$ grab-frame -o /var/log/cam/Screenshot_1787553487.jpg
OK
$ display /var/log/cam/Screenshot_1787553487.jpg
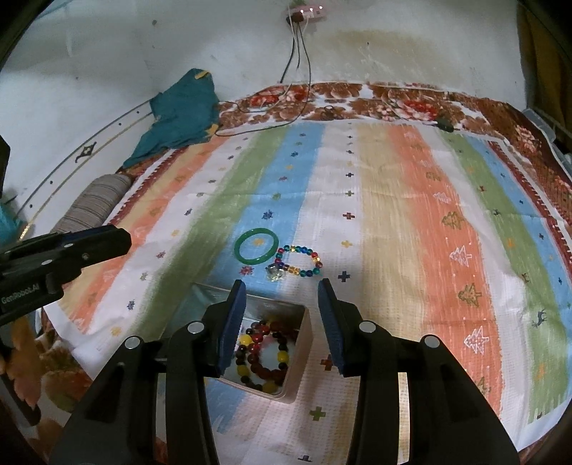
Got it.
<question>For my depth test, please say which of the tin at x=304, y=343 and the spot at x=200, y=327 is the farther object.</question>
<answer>The tin at x=304, y=343</answer>
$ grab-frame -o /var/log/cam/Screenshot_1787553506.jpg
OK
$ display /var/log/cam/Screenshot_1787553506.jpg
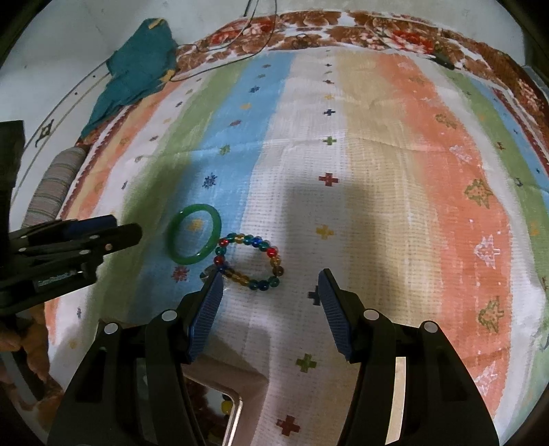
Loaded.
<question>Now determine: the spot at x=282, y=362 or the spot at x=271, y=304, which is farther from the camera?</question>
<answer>The spot at x=271, y=304</answer>
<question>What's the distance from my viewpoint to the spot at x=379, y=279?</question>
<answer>About 0.154 m</answer>
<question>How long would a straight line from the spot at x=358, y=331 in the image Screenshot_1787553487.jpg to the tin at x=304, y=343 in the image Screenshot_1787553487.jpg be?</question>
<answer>About 0.128 m</answer>
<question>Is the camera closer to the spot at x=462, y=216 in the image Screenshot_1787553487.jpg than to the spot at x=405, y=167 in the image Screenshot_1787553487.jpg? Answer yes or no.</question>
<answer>Yes</answer>
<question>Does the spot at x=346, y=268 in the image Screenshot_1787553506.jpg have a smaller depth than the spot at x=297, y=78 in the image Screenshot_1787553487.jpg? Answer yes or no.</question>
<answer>Yes</answer>
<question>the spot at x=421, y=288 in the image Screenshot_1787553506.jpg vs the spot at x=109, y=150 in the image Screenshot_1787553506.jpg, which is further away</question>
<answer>The spot at x=109, y=150 in the image Screenshot_1787553506.jpg</answer>
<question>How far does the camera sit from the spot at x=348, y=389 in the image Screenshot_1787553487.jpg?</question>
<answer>About 0.175 m</answer>
